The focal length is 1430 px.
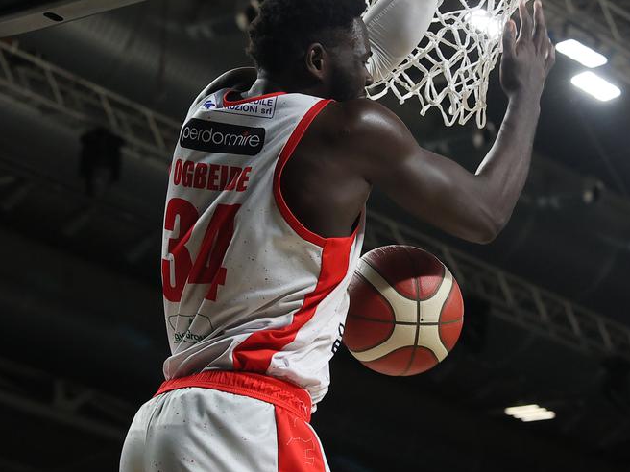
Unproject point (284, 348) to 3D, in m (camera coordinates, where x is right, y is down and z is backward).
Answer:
(-0.07, 0.25, -3.10)

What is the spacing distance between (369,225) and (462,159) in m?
1.07

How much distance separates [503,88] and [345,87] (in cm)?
47

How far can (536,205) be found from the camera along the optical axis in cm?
1343

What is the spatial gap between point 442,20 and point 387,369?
1601mm

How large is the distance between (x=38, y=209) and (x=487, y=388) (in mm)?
6607

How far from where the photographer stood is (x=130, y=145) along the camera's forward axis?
39.0ft

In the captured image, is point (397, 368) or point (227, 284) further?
point (397, 368)

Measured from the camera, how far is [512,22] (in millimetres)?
3742

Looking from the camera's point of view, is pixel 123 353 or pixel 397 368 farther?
pixel 123 353

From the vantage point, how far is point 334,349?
130 inches

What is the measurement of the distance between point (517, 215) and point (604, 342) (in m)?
1.93

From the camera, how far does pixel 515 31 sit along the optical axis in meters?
3.70

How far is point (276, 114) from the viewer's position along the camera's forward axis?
10.5 ft

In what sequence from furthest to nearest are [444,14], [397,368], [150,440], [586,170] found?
[586,170] → [444,14] → [397,368] → [150,440]

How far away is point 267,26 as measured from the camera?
3.38 m

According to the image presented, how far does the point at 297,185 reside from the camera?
10.3ft

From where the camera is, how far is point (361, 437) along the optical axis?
45.7 ft

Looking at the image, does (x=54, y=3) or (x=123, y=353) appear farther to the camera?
(x=123, y=353)

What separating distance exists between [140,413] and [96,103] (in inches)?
335

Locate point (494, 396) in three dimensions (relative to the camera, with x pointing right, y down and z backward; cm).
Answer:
(231, 208, -1836)

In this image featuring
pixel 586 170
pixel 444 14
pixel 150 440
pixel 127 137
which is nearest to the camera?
pixel 150 440

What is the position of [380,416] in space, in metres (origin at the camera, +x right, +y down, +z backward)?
(0.65, 1.80, -14.12)
